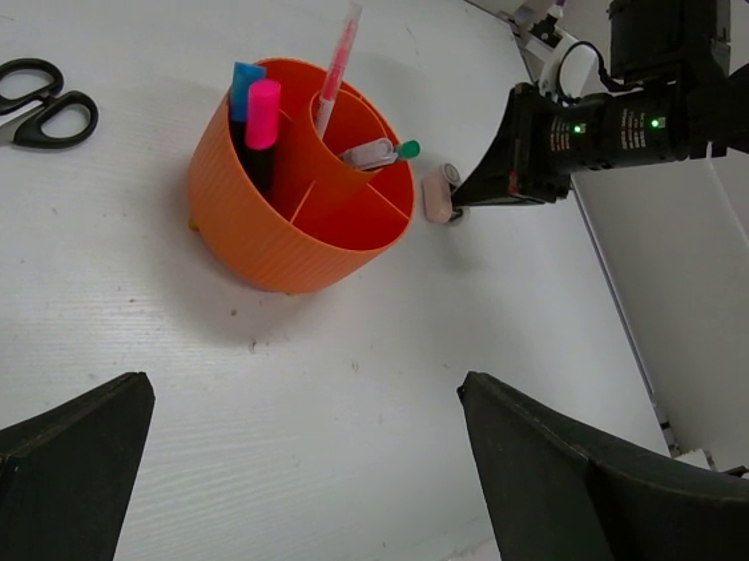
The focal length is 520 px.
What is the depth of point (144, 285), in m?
0.34
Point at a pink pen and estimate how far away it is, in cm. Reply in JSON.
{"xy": [351, 25], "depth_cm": 29.8}
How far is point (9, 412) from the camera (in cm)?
27.7
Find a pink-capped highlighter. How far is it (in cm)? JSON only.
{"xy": [265, 93], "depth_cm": 29.2}
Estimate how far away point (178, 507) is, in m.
0.31
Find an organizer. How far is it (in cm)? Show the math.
Pixel: (333, 216)
Edges: (220, 258), (372, 106)
Apparent size = √((372 − 220)² + (258 − 106)²) = 215 px
Physical size ≈ 14.3 cm
Depth = focal length × physical size ÷ apparent size = 520 × 14.3 ÷ 215 = 34.6 cm
